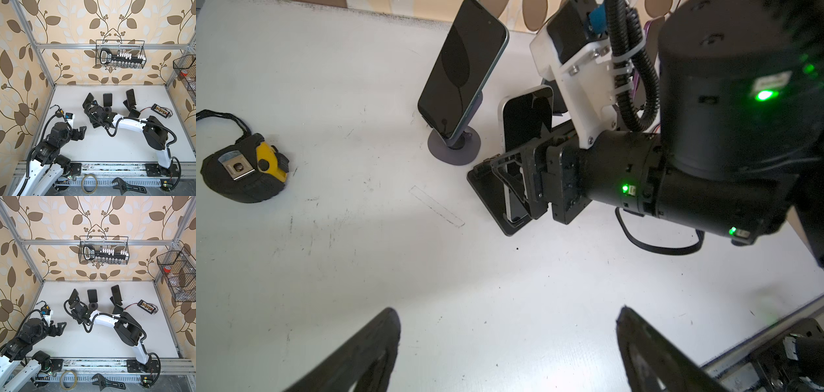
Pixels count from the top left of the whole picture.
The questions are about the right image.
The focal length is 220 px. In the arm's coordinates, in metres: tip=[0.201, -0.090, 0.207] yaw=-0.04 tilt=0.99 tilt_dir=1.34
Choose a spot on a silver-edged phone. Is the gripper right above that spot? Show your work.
Silver-edged phone: pixel (527, 118)
Spot straight below the gripper: (462, 323)
Gap right in the picture ≈ 0.036 m
Gap up in the picture ≈ 0.172 m
Picture right, in the arm's axes = (cos(yaw), sin(yaw)) = (cos(-0.04), sin(-0.04)) = (0.999, -0.040)
Picture up, in the arm's axes = (-sin(yaw), cos(yaw)) = (0.040, 0.999)
Move = gap right * picture right + gap up * picture up = 0.036 * (0.999, -0.040) + 0.172 * (0.040, 0.999) = (0.043, 0.170) m
Goal = tip + move = (0.201, -0.090) + (0.043, 0.170) = (0.244, 0.080) m
Length of the move = sqrt(0.043^2 + 0.170^2) = 0.175 m
Lined up (within 0.02 m)? 0.175 >= 0.02, so no
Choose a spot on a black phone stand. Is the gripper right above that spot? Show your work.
Black phone stand: pixel (488, 196)
Spot straight below the gripper: (462, 323)
Gap right in the picture ≈ 0.024 m
Gap up in the picture ≈ 0.158 m
Picture right, in the arm's axes = (cos(yaw), sin(yaw)) = (cos(-0.04), sin(-0.04)) = (0.999, -0.040)
Picture up, in the arm's axes = (-sin(yaw), cos(yaw)) = (0.040, 0.999)
Move = gap right * picture right + gap up * picture up = 0.024 * (0.999, -0.040) + 0.158 * (0.040, 0.999) = (0.030, 0.157) m
Goal = tip + move = (0.201, -0.090) + (0.030, 0.157) = (0.231, 0.067) m
Length of the move = sqrt(0.030^2 + 0.157^2) = 0.160 m
Lined up (within 0.02 m)? 0.160 >= 0.02, so no
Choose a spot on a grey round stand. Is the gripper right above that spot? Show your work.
Grey round stand: pixel (453, 153)
Spot straight below the gripper: (462, 323)
Gap right in the picture ≈ -0.036 m
Gap up in the picture ≈ 0.228 m
Picture right, in the arm's axes = (cos(yaw), sin(yaw)) = (cos(-0.04), sin(-0.04)) = (0.999, -0.040)
Picture up, in the arm's axes = (-sin(yaw), cos(yaw)) = (0.040, 0.999)
Move = gap right * picture right + gap up * picture up = -0.036 * (0.999, -0.040) + 0.228 * (0.040, 0.999) = (-0.027, 0.229) m
Goal = tip + move = (0.201, -0.090) + (-0.027, 0.229) = (0.174, 0.139) m
Length of the move = sqrt((-0.027)^2 + 0.229^2) = 0.231 m
Lined up (within 0.02 m)? 0.231 >= 0.02, so no
